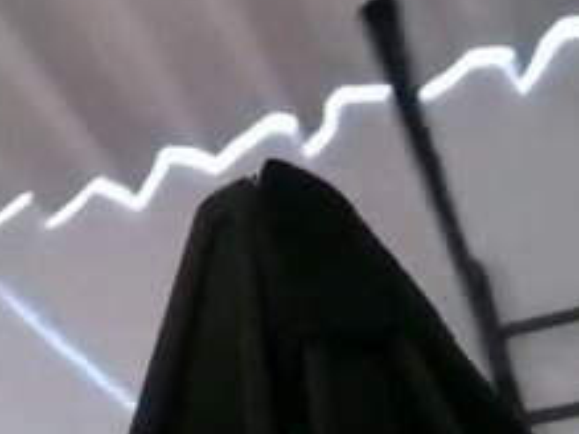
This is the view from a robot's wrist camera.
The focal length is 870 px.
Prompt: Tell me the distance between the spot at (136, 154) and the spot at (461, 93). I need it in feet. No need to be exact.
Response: About 2 feet.

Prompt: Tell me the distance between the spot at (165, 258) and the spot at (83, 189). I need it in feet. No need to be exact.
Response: About 1 foot.

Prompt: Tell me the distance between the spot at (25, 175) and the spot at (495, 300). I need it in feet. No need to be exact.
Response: About 3 feet.

